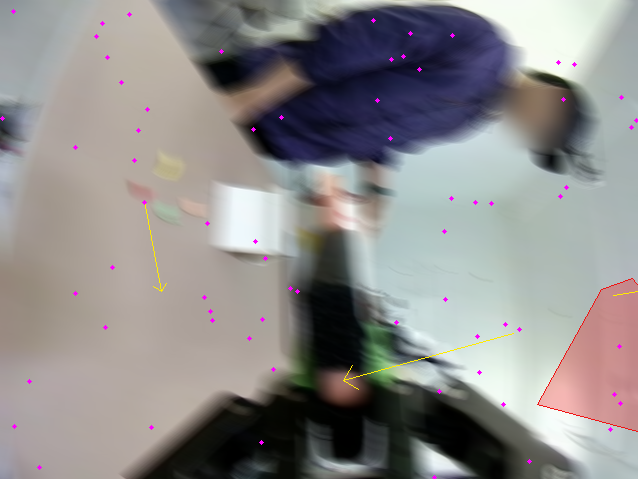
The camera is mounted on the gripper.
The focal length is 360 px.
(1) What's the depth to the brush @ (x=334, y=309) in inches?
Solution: 3.9
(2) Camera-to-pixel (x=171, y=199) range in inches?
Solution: 15.7
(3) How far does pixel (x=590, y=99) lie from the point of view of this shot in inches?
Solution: 77.6
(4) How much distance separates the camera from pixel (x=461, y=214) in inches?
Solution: 171.9
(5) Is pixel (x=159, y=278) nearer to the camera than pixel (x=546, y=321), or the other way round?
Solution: pixel (x=159, y=278)
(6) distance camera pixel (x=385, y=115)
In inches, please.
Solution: 31.8
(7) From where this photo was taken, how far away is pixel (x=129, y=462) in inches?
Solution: 10.7
